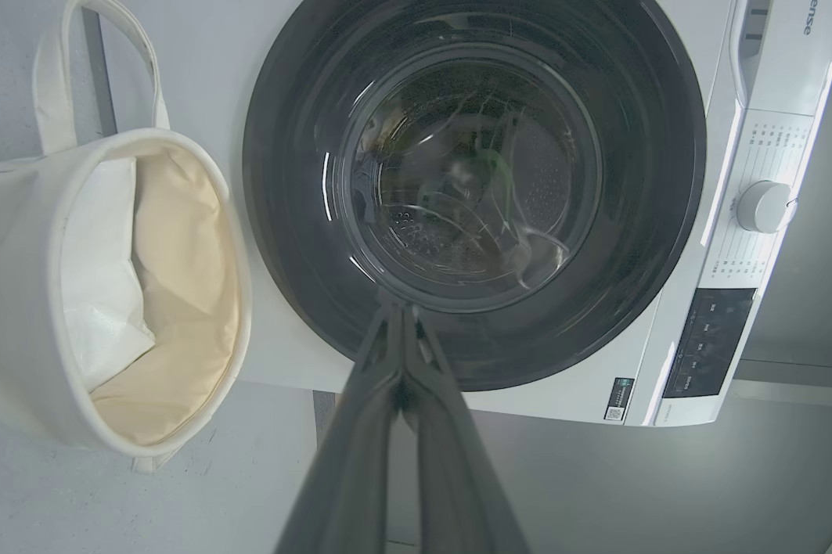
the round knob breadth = 2.3 in
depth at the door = 15.4 in
